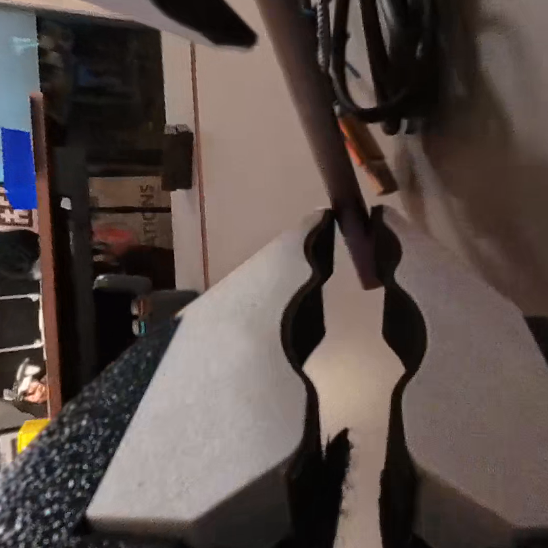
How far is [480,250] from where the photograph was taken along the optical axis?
0.153m

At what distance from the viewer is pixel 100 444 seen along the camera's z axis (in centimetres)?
7.7

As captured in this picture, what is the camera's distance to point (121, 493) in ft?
0.231

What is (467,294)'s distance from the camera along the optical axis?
97mm

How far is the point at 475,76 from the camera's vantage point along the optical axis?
15.0cm
